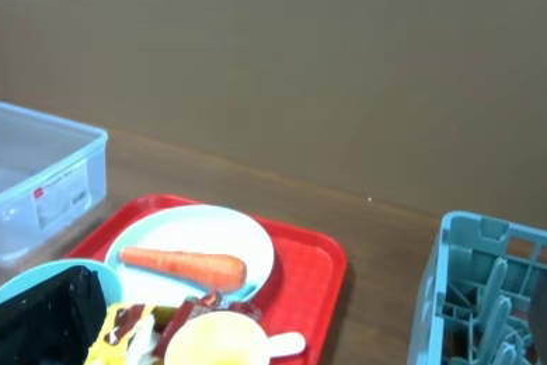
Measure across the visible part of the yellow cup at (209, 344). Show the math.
True size ≈ 7.4 cm
Edge pixels: (169, 344), (268, 344)
Size in the image = 268 - 169 = 99 px
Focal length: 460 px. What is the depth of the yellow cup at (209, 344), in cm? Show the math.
Distance from the camera = focal length × true size / size in the image = 460 × 7.4 / 99 = 34.4 cm
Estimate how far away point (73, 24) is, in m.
0.76
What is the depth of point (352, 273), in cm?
54.3
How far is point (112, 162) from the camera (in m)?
0.72
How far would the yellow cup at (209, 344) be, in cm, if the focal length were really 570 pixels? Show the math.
Distance from the camera = focal length × true size / size in the image = 570 × 7.4 / 99 = 42.6 cm
